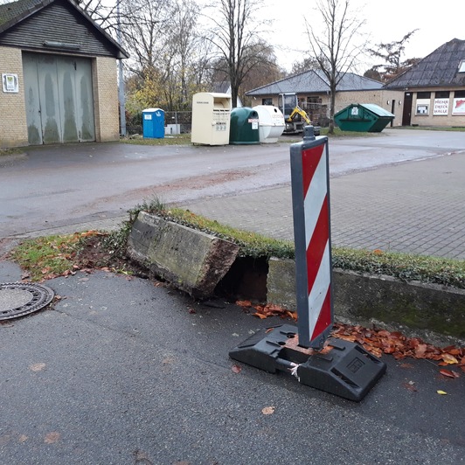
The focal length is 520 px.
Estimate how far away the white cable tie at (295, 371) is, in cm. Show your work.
Endpoints: (297, 363), (297, 381)
Actual size ≈ 11.8 cm
Size in pixels = 381 − 363 = 18 px
Distance from the camera = focal length × actual size / size in pixels = 520 × 11.8 / 18 = 340.9 cm
